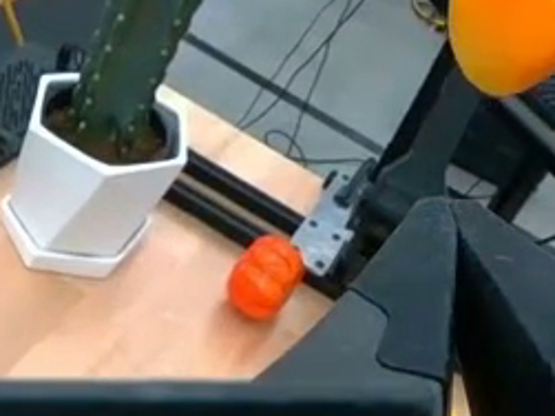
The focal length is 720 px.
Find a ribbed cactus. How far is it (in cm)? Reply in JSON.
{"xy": [129, 56], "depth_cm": 55.1}
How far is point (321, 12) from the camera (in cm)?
347.9
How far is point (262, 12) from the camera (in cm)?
321.3
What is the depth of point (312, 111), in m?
2.729
